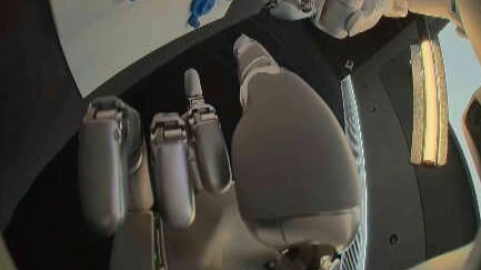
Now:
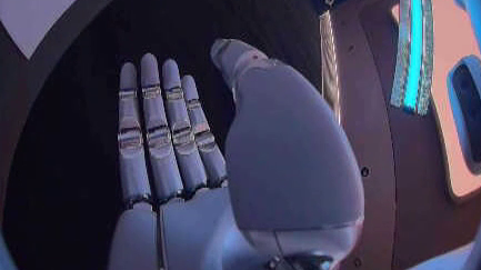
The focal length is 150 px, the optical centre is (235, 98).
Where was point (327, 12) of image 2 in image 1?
[348, 77]
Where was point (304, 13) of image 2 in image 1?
[326, 82]
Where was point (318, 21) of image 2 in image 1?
[339, 86]
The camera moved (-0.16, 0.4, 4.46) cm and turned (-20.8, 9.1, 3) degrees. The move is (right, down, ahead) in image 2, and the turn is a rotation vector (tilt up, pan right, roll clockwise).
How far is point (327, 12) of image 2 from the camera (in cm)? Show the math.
In image 1: (348, 77)
Lens distortion: too large to triangulate
Estimated depth ≈ 227.1 cm
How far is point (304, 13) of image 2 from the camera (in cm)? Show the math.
In image 1: (326, 82)
Lens distortion: too large to triangulate
Estimated depth ≈ 180.8 cm
